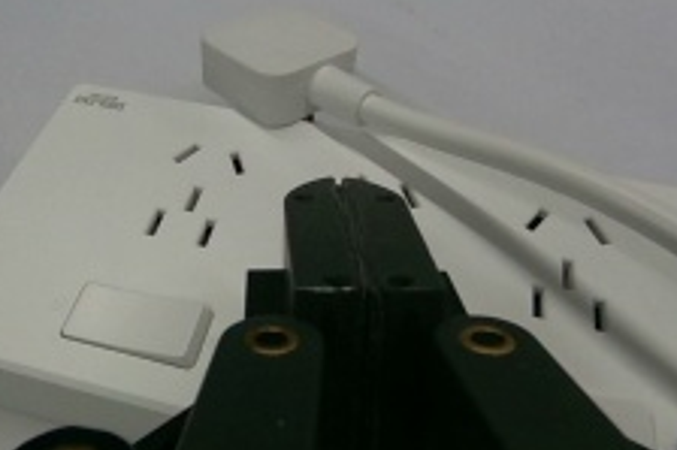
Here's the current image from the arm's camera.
Is the switch narrow enough relative to a 0.95 inches gripper opening? Reply YES or NO.
Answer: YES.
Judging by the image, which way, down or up, should the switch go to reach the strip?
Answer: Up.
Which way should someone move the switch so it appears centred left-to-right in the photo, with the camera unchanged?
Answer: Right.
